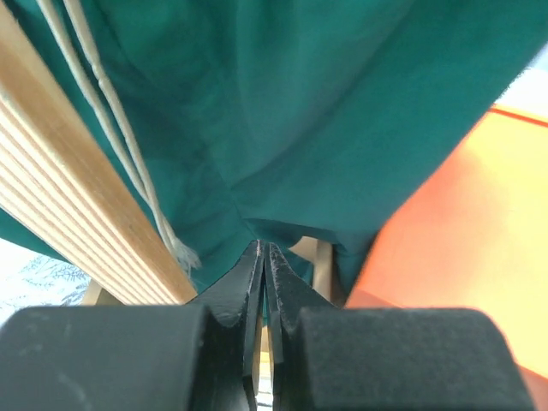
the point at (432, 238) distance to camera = 23.6 cm.
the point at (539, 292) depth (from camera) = 21.3 cm.
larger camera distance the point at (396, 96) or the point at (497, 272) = The point at (497, 272).
